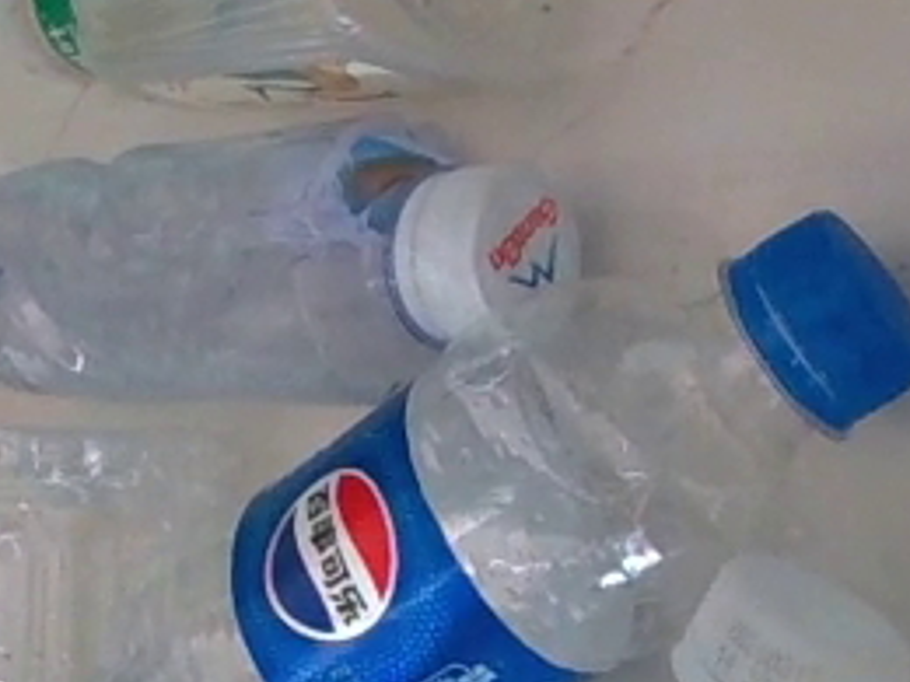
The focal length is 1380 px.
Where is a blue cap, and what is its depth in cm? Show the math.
Pixel: (824, 316)
Opposite edges: (771, 235), (883, 404)
Size in pixels = sqrt((883 - 771)**2 + (404 - 235)**2) = 203 px
True size ~ 2.9 cm
Depth = focal length * true size / size in pixels = 1380 * 2.9 / 203 = 19.7 cm
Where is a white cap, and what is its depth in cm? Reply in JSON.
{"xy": [792, 669], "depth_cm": 18.2}
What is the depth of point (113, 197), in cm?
28.1
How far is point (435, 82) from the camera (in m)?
0.26
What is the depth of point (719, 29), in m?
0.25
